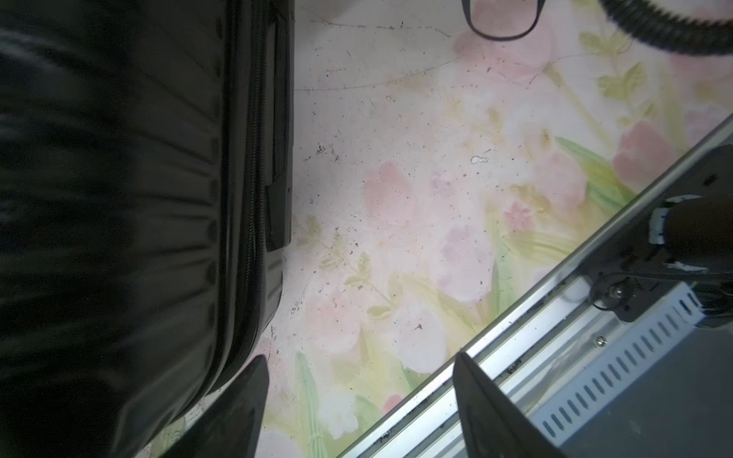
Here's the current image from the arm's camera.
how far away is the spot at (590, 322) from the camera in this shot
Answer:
Approx. 268 mm
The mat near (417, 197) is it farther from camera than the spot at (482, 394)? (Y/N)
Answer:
Y
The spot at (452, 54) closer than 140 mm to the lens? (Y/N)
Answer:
N
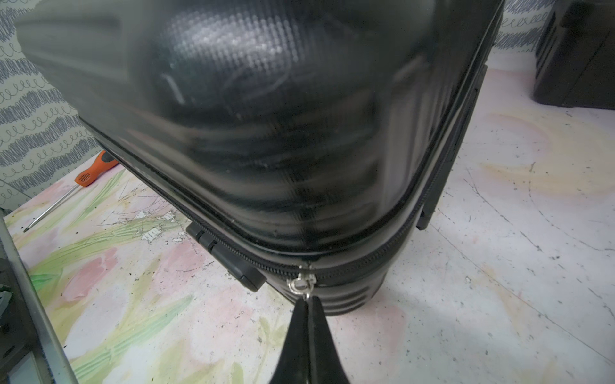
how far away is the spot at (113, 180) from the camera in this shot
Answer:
Approx. 419 mm
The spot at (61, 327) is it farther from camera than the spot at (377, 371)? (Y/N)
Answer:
Y
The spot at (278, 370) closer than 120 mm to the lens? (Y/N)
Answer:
Y
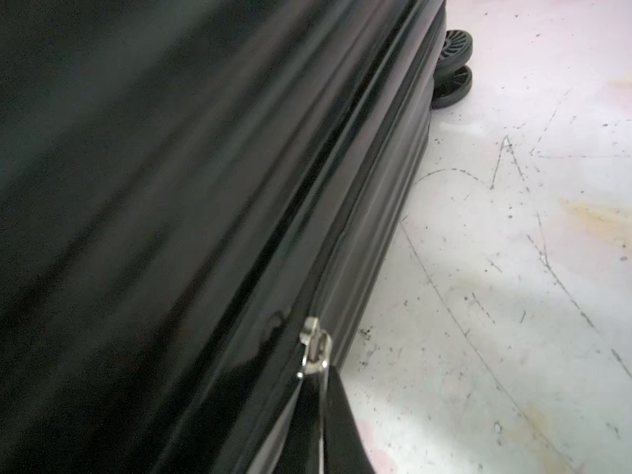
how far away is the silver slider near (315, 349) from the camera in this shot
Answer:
Approx. 88 mm
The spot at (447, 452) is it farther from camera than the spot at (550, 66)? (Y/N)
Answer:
N
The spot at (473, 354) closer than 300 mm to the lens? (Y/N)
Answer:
Y
